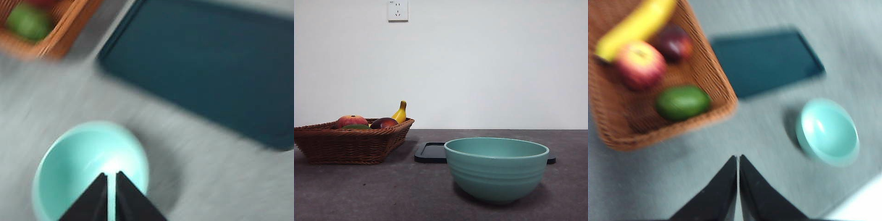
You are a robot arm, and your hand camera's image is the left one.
- pre-approach fingertip alignment for the avocado @ (30, 21): 4.6 in to the left; 0.5 in up
- depth reading for the avocado @ (30, 21): 18.7 in
